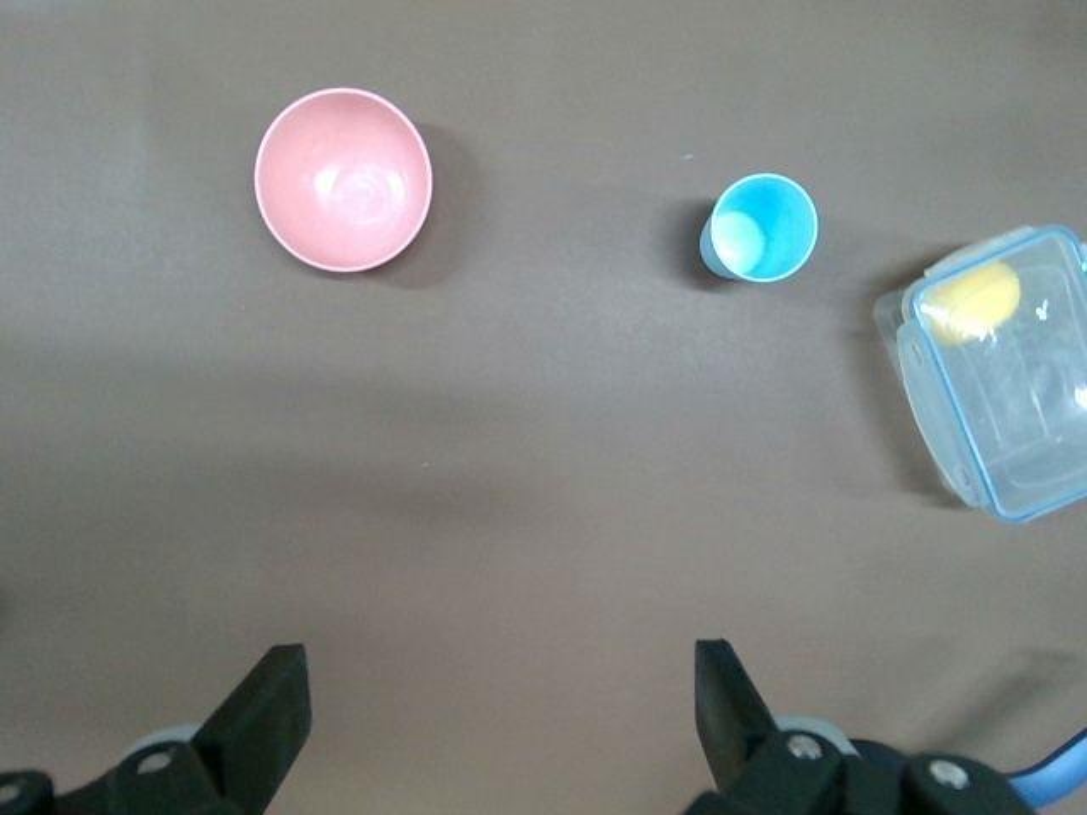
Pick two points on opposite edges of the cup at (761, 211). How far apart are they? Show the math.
True span ≈ 8.3 cm
Endpoints: (753, 281), (766, 173)
Span in pixels = sqrt((766 - 753)^2 + (281 - 173)^2) = 109 px
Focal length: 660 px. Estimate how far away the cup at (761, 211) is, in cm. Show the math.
Depth = focal length * true span / span in pixels = 660 * 8.3 / 109 = 50.3 cm
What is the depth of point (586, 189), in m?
0.538
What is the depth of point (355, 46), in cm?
52.8
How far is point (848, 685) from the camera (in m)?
0.584
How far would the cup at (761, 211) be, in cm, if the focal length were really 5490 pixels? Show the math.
Depth = focal length * true span / span in pixels = 5490 * 8.3 / 109 = 418.0 cm
